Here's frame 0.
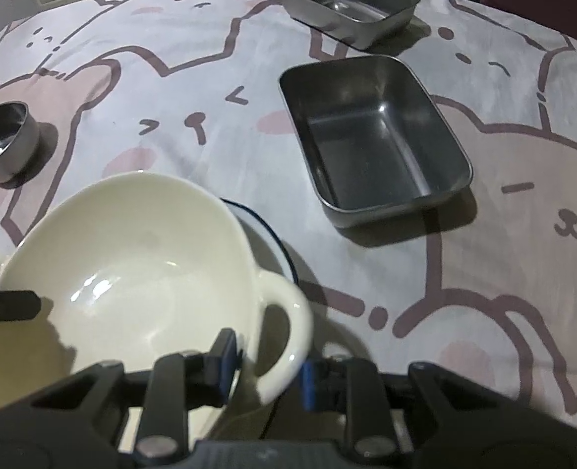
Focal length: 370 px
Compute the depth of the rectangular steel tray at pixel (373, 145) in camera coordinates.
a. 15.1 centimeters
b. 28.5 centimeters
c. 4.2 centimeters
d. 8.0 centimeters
b
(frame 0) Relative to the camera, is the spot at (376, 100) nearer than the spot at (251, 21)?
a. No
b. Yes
b
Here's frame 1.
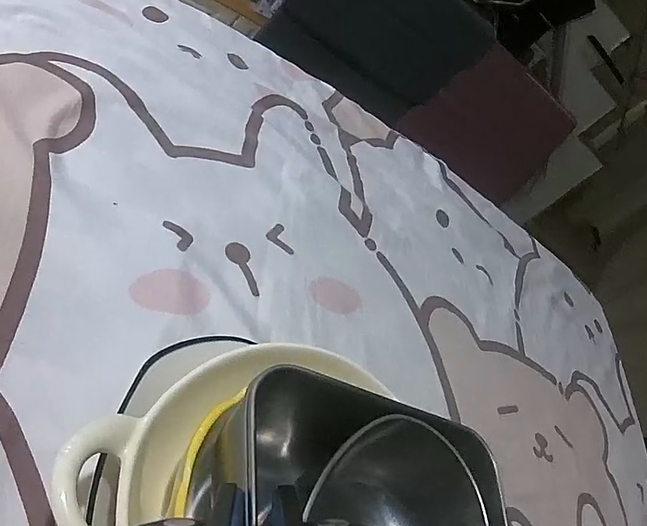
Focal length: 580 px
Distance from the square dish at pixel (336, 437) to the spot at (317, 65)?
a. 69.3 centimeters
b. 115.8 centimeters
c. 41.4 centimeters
b
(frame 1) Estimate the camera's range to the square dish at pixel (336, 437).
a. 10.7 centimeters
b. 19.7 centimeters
b
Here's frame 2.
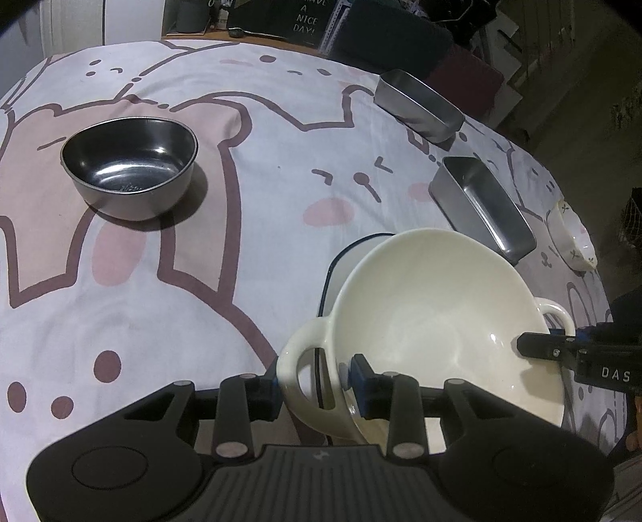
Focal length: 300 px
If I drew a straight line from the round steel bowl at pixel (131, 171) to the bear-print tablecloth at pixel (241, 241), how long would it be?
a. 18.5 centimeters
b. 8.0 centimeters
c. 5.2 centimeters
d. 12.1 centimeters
d
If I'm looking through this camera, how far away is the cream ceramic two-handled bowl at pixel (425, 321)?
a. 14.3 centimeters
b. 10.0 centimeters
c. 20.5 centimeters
c
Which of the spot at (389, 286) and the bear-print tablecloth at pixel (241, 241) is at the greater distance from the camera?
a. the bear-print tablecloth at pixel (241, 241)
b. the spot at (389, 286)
a
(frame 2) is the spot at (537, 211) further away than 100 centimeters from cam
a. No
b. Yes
a
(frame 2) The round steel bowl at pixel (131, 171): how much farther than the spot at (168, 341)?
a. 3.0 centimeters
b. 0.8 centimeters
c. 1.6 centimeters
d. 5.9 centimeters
a
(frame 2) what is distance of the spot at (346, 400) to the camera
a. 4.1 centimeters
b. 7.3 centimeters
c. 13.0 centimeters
c
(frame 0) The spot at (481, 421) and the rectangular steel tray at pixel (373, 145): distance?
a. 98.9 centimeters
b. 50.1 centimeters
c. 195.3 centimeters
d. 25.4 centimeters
d
